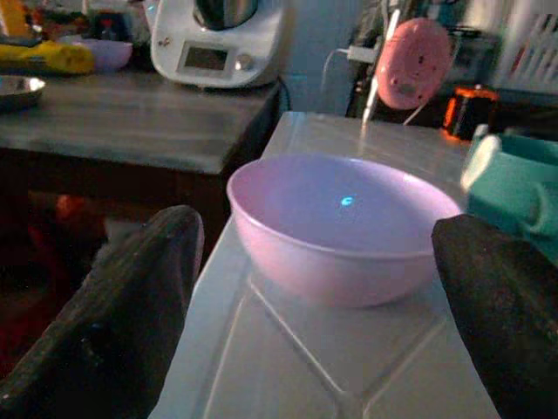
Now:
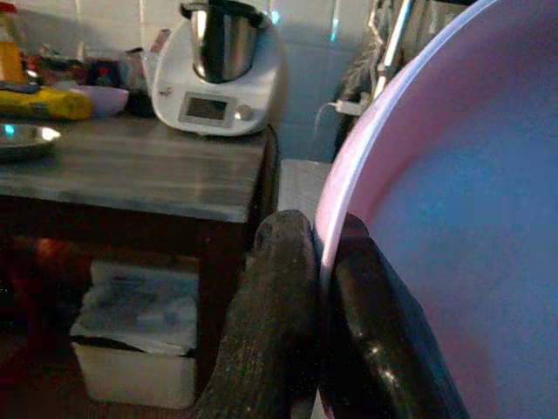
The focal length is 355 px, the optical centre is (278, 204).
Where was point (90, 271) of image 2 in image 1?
[104, 228]
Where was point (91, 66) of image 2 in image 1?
[94, 19]
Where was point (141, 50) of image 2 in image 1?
[144, 0]
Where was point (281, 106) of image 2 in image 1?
[292, 57]
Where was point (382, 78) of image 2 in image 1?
[395, 15]
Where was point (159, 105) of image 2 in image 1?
[157, 56]
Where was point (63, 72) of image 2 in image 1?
[66, 25]
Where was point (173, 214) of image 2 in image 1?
[147, 164]
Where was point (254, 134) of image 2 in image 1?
[259, 87]
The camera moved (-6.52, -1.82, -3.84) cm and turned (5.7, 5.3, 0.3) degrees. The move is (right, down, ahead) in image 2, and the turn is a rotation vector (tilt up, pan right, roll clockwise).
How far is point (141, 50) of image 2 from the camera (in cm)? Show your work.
Match in image 1: (144, 0)
Lens distortion: small
Without the rotation = (144, 0) rotated by (-5.7, -5.3, -0.3) degrees = (112, 38)
Shift in x = 112 - 141 = -29 px
Pixels from centre = 112 - 278 = -166 px
Depth = (focal length × move right - pixels from centre × move ahead) / shift = (355 × (-6.52) - (-166) × (-3.84)) / (-29) = (-2314.6 - 637.44) / (-29) = -2952.04 / (-29) = 101.8 cm
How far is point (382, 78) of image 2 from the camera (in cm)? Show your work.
Match in image 1: (395, 15)
Lens distortion: small
Without the rotation = (395, 15) rotated by (-5.7, -5.3, -0.3) degrees = (354, 62)
Shift in x = 354 - 382 = -28 px
Pixels from centre = 354 - 278 = 76 px
Depth = (focal length × move right - pixels from centre × move ahead) / shift = (355 × (-6.52) - 76 × (-3.84)) / (-28) = (-2314.6 - (-291.84)) / (-28) = -2022.76 / (-28) = 72.2 cm
